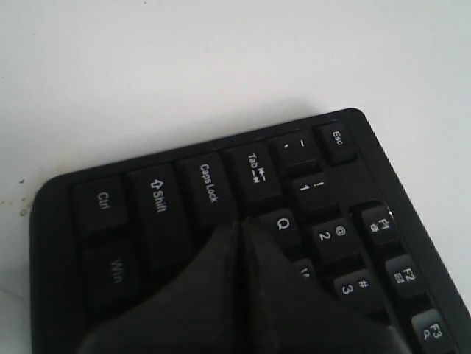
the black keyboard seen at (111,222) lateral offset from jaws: left: 4 cm
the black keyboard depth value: 13 cm
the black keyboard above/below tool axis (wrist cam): up: 1 cm
